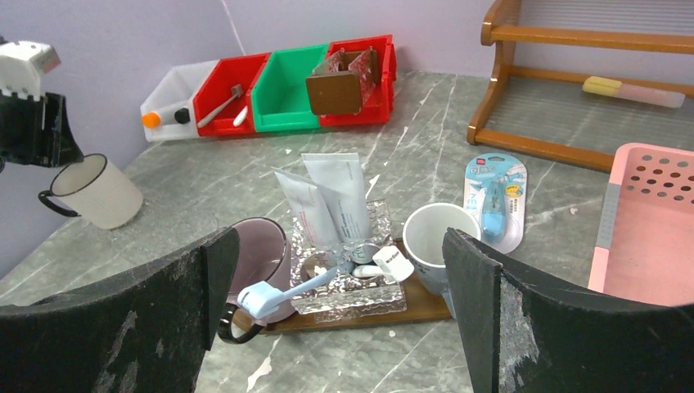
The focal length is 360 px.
Tell me the depth offset from the spot at pixel (338, 217) to the spot at pixel (209, 185). Report lengths in centimeters. Return JSON. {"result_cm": 27.8}
How much distance separates the camera from the spot at pixel (510, 360) in centimeters? Return JSON. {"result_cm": 8.7}
need distance the spot at pixel (502, 331) to the spot at pixel (233, 115)
Report lengths in centimeters. Return JSON. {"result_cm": 72.3}
